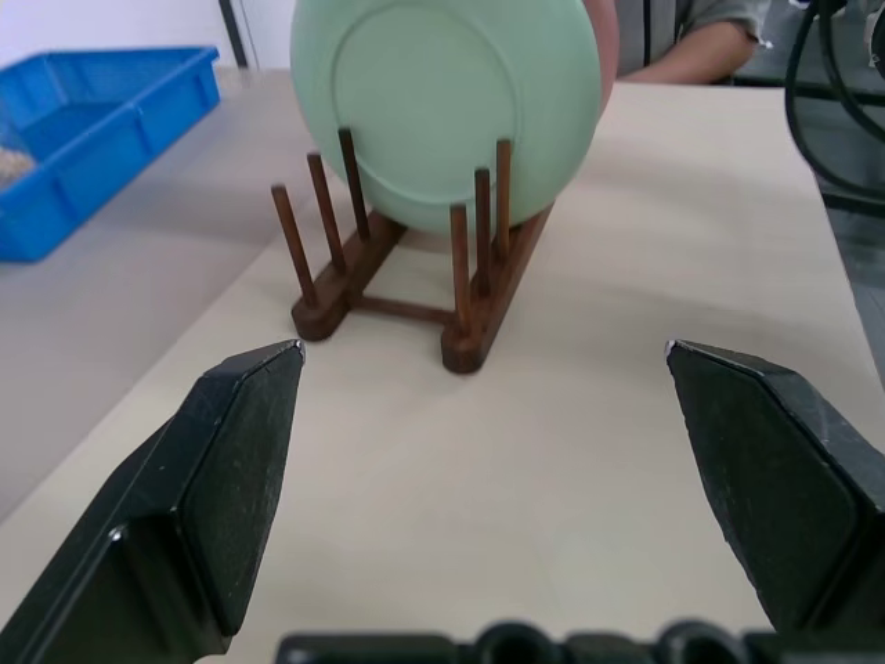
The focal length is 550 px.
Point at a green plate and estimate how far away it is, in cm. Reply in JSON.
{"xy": [432, 79], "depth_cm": 29.0}
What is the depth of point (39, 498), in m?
0.25
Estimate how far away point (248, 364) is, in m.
0.08
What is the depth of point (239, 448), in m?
0.07
